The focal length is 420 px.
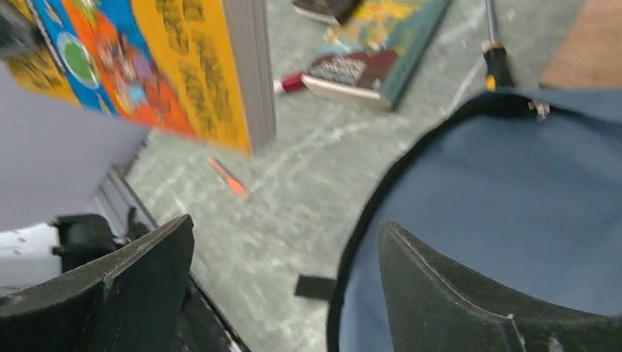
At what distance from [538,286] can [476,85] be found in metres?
0.219

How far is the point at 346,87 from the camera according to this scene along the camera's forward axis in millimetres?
490

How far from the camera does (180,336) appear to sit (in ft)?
1.746

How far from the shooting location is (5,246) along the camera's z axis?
46.4 cm

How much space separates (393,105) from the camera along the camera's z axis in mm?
473

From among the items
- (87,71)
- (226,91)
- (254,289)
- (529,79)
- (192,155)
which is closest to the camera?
(226,91)

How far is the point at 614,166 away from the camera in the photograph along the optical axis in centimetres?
28.6

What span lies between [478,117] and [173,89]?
22.0 centimetres

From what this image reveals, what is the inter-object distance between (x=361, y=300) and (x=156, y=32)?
0.221 m

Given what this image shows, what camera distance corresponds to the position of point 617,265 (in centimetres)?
26.7

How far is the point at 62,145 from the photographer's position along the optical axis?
735 millimetres

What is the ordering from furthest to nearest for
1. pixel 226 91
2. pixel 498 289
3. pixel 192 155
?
pixel 192 155 > pixel 226 91 > pixel 498 289

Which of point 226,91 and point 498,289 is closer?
point 498,289

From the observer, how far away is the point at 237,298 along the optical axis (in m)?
0.507

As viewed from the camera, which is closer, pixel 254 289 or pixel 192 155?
pixel 254 289

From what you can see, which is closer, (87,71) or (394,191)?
(87,71)

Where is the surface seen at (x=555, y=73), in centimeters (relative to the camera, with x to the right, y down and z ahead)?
(21.5, -9.0, 36.7)

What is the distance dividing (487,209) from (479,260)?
0.122 ft

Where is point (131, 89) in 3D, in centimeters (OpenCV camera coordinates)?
(-9.2, -4.4, 20.8)

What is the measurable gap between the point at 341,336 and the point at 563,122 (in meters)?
0.222

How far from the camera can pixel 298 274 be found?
46.5 cm

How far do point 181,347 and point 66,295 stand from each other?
50.2 centimetres

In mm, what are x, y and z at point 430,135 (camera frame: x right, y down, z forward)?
(88, -29, 306)
